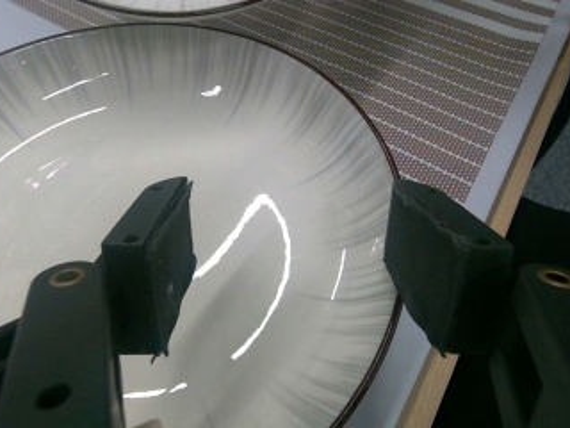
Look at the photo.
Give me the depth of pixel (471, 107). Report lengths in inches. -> 8.1in
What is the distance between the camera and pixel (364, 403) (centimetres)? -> 12.5cm
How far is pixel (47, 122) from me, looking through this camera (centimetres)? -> 16.1cm
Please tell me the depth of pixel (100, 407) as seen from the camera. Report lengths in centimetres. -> 4.6cm
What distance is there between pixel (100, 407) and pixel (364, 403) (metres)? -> 0.100m
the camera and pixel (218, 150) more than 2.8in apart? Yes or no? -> yes
